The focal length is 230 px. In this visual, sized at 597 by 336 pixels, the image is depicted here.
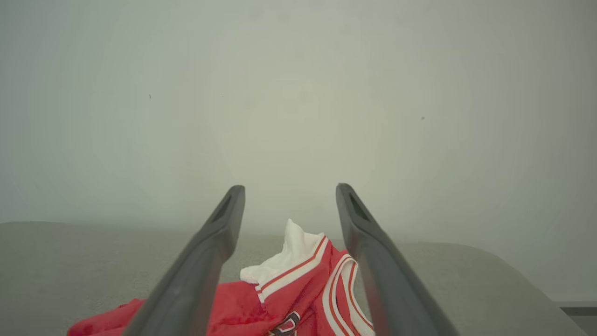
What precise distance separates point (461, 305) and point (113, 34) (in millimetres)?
763

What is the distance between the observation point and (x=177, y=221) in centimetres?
57.9

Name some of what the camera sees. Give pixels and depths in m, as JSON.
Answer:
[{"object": "jersey", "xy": [298, 289], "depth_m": 0.248}]

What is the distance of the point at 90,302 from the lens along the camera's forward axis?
0.27 m

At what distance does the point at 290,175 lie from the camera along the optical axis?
0.51m

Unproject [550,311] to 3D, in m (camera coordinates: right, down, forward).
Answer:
(0.314, 0.157, 0.265)

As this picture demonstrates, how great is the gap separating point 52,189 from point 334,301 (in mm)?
789

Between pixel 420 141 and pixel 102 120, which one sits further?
pixel 102 120

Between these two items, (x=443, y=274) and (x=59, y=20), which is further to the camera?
(x=59, y=20)

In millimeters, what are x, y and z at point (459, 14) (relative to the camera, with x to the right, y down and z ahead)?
(283, -305, 388)

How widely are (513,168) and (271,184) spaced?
0.52 meters

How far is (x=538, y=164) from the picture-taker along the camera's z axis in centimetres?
45.4

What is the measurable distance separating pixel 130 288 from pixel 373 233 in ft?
1.15

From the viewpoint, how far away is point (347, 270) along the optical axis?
291 mm

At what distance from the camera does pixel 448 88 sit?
1.405ft

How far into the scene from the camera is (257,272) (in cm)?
28.0

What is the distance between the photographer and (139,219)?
0.59 metres

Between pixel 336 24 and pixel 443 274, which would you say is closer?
pixel 443 274
